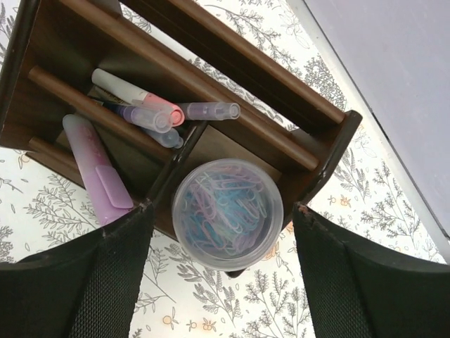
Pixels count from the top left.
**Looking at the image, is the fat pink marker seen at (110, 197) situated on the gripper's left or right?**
left

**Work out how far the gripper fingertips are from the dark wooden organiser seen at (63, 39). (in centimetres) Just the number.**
13.4

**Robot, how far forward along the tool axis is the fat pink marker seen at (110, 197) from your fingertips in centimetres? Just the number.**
1.6

